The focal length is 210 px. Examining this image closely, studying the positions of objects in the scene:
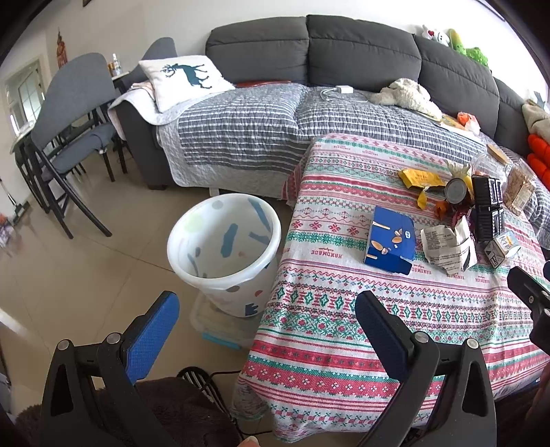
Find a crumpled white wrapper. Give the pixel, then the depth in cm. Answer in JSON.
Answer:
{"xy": [447, 246], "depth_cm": 22.0}

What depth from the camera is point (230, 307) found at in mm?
353

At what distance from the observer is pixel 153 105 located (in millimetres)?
632

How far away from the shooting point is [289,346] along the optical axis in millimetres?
195

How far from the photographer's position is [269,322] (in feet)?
0.717

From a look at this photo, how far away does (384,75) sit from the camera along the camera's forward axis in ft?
2.123

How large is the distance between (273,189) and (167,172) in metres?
0.495

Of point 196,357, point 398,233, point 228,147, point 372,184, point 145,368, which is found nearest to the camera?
point 145,368

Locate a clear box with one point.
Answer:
(220,325)

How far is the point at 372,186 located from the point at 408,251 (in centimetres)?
16.9

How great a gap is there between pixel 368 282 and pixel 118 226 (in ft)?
3.305

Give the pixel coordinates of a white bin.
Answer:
[223, 248]

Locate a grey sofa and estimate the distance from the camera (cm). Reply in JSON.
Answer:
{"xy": [309, 69], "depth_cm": 76.3}

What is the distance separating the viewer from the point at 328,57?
0.667 metres

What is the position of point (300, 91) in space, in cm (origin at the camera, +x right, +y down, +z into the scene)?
(13.4, -60.3, 76.2)

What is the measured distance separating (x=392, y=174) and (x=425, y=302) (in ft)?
0.952

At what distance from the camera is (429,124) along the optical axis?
45.5 cm

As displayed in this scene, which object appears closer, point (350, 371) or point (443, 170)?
point (350, 371)

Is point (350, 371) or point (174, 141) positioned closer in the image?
point (350, 371)

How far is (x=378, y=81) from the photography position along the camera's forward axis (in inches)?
26.72

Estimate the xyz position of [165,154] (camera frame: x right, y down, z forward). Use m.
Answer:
(-0.408, -0.304, 0.723)

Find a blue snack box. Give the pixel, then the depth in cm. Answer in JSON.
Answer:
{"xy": [390, 239], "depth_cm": 24.9}
